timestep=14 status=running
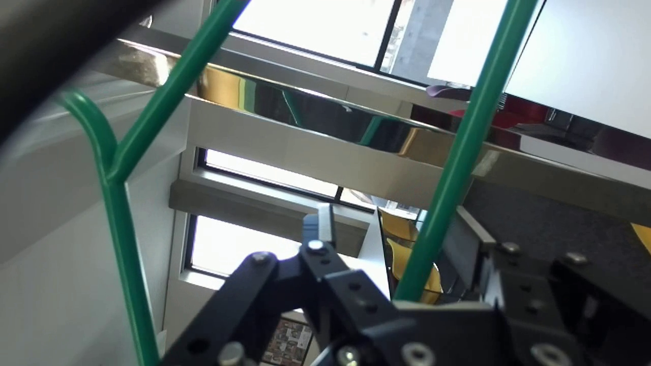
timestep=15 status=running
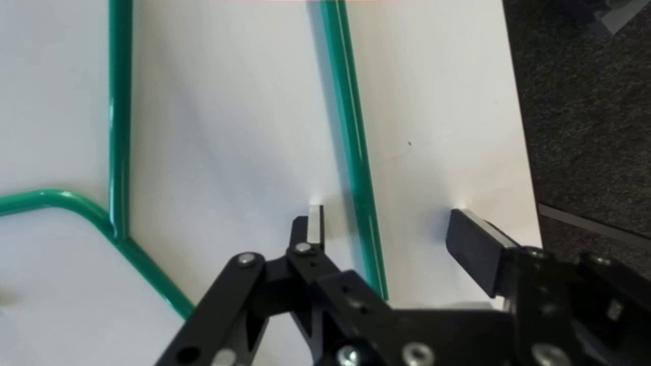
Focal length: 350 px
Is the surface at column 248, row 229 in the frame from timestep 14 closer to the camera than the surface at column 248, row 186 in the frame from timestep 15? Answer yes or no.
No.
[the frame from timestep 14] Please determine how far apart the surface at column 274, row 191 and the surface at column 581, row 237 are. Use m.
2.81 metres.
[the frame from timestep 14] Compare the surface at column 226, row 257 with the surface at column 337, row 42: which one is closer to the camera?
The surface at column 337, row 42.
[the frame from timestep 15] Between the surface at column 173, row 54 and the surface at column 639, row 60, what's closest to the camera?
The surface at column 173, row 54.
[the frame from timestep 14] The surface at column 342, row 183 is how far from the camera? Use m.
3.63 metres.
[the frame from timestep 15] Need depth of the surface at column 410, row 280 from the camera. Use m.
0.17 metres.
